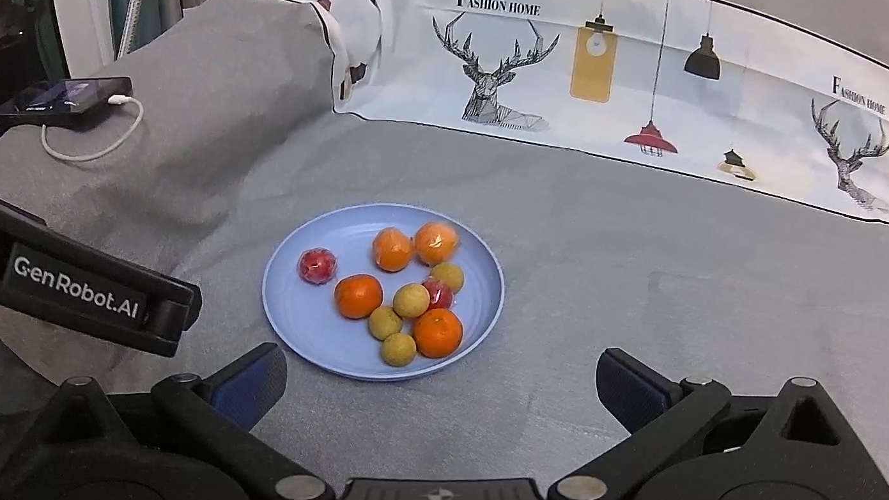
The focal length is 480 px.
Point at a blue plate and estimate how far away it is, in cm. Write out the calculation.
Pixel: (303, 315)
Edges: (262, 292), (503, 292)
Span in pixels = 503 - 262 = 241 px
True span: about 19.6 cm
Distance = focal length * true span / span in pixels = 480 * 19.6 / 241 = 39.0 cm
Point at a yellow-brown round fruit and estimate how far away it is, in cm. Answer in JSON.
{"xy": [385, 323], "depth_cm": 35.4}
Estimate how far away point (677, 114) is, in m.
0.641
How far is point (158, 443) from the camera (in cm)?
7.6
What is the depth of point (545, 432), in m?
0.308
